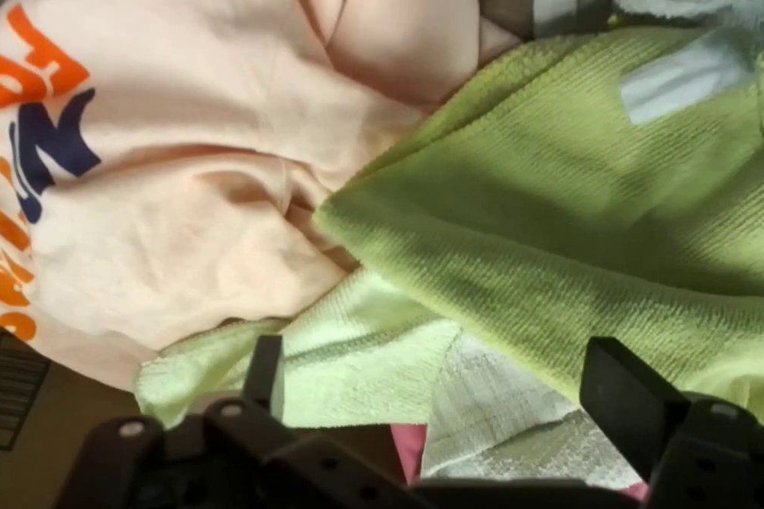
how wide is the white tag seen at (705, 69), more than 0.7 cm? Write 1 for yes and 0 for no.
1
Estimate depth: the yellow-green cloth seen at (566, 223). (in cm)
20.6 cm
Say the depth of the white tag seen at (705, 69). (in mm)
173 mm
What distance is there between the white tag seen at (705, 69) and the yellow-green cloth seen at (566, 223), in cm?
6.2 cm
